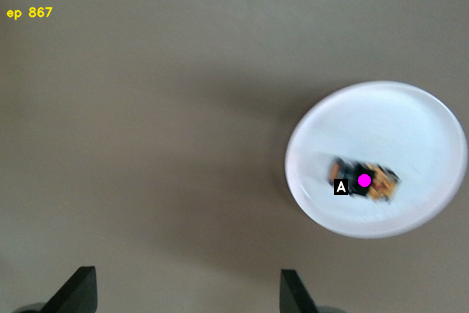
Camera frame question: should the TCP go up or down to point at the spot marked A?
up
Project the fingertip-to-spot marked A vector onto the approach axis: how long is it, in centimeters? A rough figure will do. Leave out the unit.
19
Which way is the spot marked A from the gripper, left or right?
right
